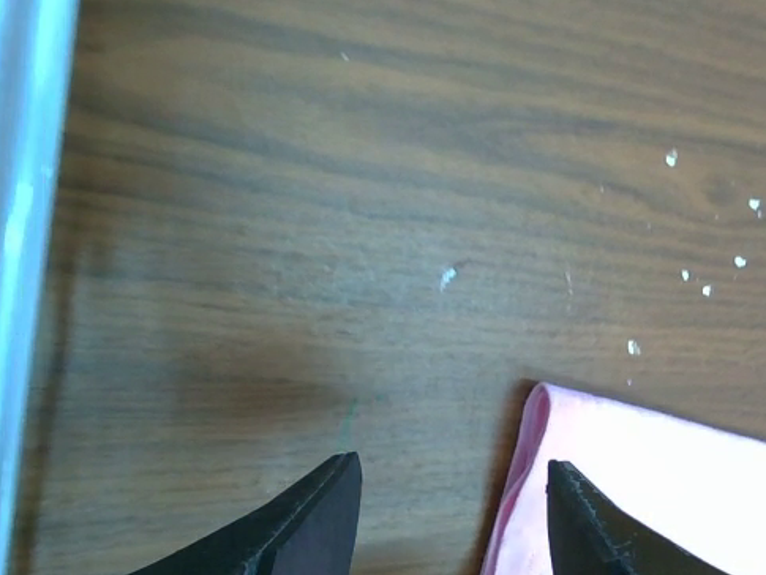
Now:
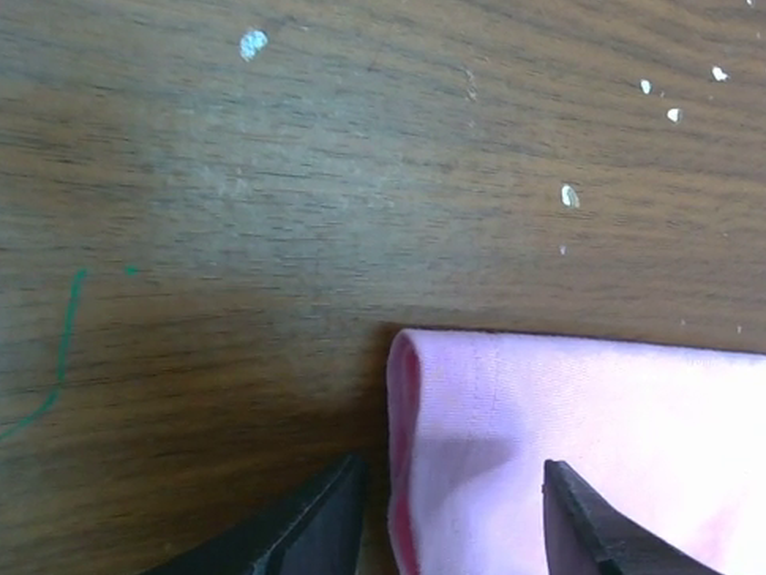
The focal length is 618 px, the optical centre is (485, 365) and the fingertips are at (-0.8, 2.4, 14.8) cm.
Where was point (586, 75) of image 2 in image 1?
[643, 272]
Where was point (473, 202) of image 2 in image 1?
[569, 354]
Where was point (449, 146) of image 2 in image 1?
[555, 321]
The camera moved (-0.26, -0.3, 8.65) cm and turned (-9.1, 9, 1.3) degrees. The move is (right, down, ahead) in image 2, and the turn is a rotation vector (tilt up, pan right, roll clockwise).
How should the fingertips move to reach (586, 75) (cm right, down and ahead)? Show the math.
In image 1: (643, 272)
Lens distortion: small
With the camera's turn undone = (643, 272) rotated by (9.1, -9, -1.3) degrees = (543, 170)
Parallax in y = 170 − 75 = 95 px
Pixels from centre = 170 − 365 = -195 px
Depth = (focal length × move down − pixels from centre × move ahead) ÷ parallax = (618 × (-0.3) − (-195) × 8.65) ÷ 95 = (-185.4 − (-1686.75)) ÷ 95 = 1501.35 ÷ 95 = 15.8 cm
Right of the camera = (x − centre x) × depth ÷ focal length = (586 − 485) × 15.8 ÷ 618 = 2.6 cm
Down from the camera = (y − centre y) × depth ÷ focal length = (75 − 365) × 15.8 ÷ 618 = -7.4 cm
Offset = (right, down, depth) − fingertips = (2.6, -7.4, 15.8) − (-0.8, 2.4, 14.8) = (3.4, -9.8, 1.0) cm
Between the fingers? no
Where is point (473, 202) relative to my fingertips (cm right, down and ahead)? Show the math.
In image 1: (569, 354)
Lens distortion: small
With the camera's turn undone = (569, 354) rotated by (9.1, -9, -1.3) degrees = (470, 254)
Parallax in y = 254 − 202 = 52 px
Pixels from centre = 254 − 365 = -111 px
Depth = (focal length × move down − pixels from centre × move ahead) ÷ parallax = (618 × (-0.3) − (-111) × 8.65) ÷ 52 = (-185.4 − (-960.15)) ÷ 52 = 774.75 ÷ 52 = 14.9 cm
Right of the camera = (x − centre x) × depth ÷ focal length = (473 − 485) × 14.9 ÷ 618 = -0.3 cm
Down from the camera = (y − centre y) × depth ÷ focal length = (202 − 365) × 14.9 ÷ 618 = -3.9 cm
Offset = (right, down, depth) − fingertips = (-0.3, -3.9, 14.9) − (-0.8, 2.4, 14.8) = (0.5, -6.3, 0.1) cm
Between the fingers? no
